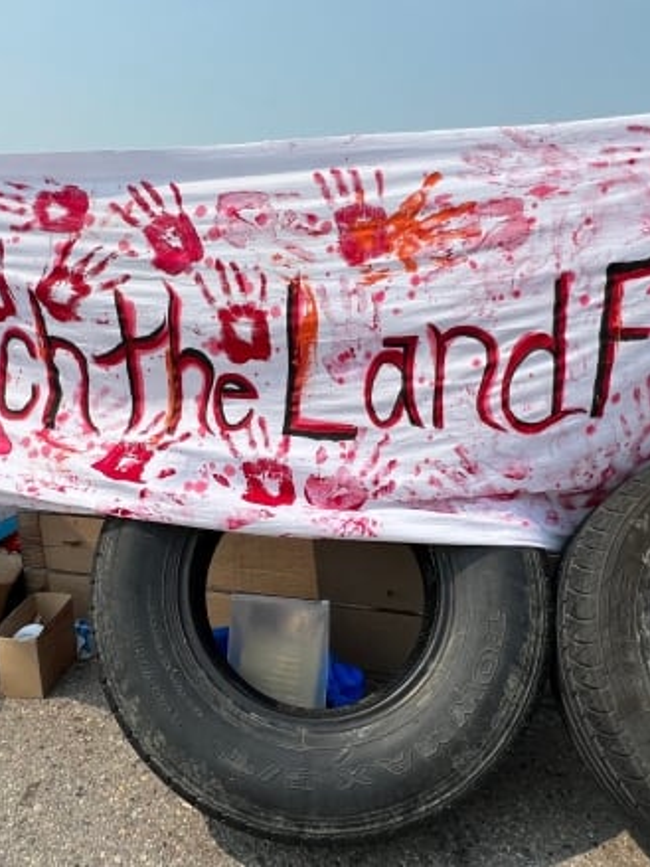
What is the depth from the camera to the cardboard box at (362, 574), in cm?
236.1
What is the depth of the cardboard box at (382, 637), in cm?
241.2
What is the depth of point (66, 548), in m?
2.699
